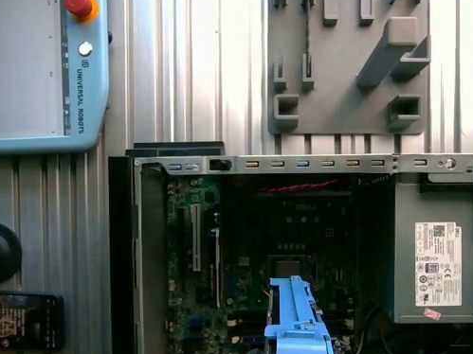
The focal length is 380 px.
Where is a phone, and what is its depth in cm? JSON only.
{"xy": [10, 321], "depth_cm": 49.8}
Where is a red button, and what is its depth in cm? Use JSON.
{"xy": [78, 2], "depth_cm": 43.9}
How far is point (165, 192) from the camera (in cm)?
48.3
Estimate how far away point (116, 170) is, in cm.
33.0
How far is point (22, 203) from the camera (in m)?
0.505
